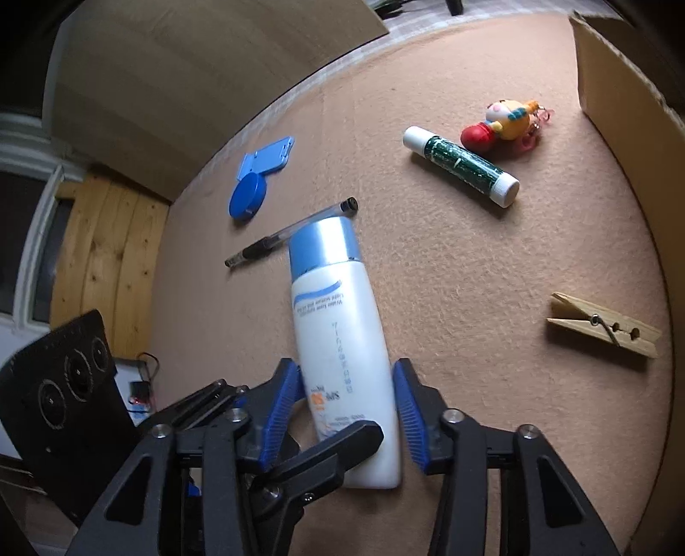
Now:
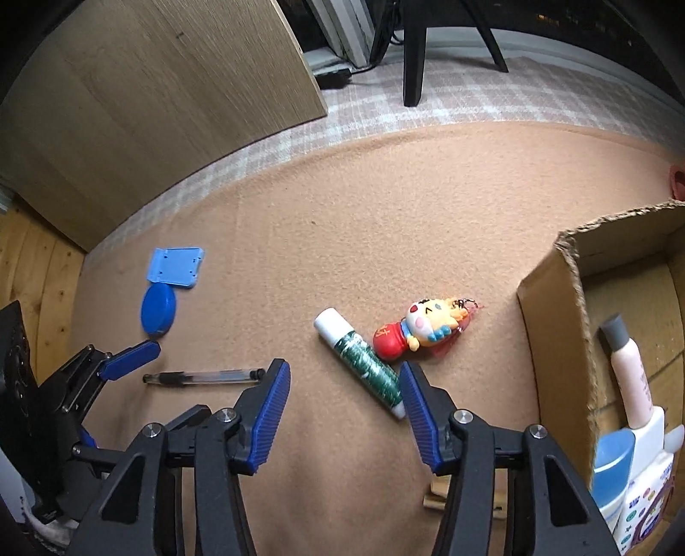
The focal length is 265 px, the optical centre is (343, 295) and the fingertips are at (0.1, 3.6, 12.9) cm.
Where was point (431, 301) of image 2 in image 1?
[506, 101]
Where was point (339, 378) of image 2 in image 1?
[433, 187]
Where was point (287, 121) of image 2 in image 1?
[355, 41]
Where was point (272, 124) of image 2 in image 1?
[343, 45]
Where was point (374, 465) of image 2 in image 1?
[481, 279]
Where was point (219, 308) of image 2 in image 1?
[310, 171]
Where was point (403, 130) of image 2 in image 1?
[455, 26]
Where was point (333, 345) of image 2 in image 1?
[423, 150]
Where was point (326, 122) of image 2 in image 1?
[390, 36]
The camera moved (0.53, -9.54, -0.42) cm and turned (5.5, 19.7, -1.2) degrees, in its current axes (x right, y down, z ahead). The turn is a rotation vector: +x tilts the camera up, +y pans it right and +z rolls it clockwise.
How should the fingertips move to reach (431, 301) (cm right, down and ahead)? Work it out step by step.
Match in image 1: (506, 101)
Lens distortion: too large to triangulate
Estimated depth: about 12.7 cm
Right of the camera: about 4.4 cm
Down from the camera: about 0.3 cm
Offset = (right, down, depth) - fingertips = (4.4, 0.3, 12.7) - (0.1, 3.6, 12.9) = (4.3, -3.3, -0.2) cm
Between the fingers? no
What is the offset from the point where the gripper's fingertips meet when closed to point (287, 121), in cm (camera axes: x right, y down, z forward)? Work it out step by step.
Match in image 1: (355, 41)
Lens distortion: too large to triangulate
Estimated depth: about 22.1 cm
Right of the camera: about -5.7 cm
Down from the camera: about -17.7 cm
Offset = (right, down, depth) - fingertips = (-5.7, -17.7, 22.1) - (0.1, 3.6, 12.9) = (-5.8, -21.3, 9.2) cm
Between the fingers? no
